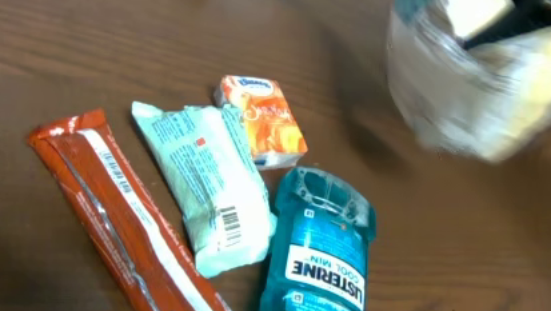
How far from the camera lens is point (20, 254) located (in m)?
0.216

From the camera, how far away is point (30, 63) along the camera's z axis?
0.295 meters

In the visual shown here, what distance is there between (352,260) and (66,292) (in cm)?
16.3

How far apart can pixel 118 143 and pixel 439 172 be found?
1.052ft

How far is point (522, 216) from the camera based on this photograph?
0.478m

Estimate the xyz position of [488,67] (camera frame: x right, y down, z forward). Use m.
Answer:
(0.133, -0.054, 0.276)

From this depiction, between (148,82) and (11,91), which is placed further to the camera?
(148,82)

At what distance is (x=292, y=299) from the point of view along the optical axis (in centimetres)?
23.1

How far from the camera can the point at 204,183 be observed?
10.30 inches

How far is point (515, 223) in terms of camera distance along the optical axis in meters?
0.460

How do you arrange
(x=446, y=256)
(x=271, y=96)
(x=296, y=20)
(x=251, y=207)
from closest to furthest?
1. (x=251, y=207)
2. (x=271, y=96)
3. (x=446, y=256)
4. (x=296, y=20)

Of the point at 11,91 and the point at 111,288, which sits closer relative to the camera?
the point at 111,288

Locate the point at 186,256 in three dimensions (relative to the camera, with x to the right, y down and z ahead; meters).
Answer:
(-0.053, 0.060, 0.250)

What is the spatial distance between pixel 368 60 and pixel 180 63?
0.256 meters

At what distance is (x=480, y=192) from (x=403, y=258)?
0.172 metres

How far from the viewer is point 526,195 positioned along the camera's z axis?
0.509 meters

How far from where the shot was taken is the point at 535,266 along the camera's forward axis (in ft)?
1.409

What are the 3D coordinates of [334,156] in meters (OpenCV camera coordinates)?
(0.052, 0.002, 0.386)

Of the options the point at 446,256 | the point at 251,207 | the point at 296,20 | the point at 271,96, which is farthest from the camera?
the point at 296,20

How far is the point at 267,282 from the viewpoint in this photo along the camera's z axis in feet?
0.816

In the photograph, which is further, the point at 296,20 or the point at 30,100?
the point at 296,20

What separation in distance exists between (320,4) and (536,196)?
35.5 centimetres

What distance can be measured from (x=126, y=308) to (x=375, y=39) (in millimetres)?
474
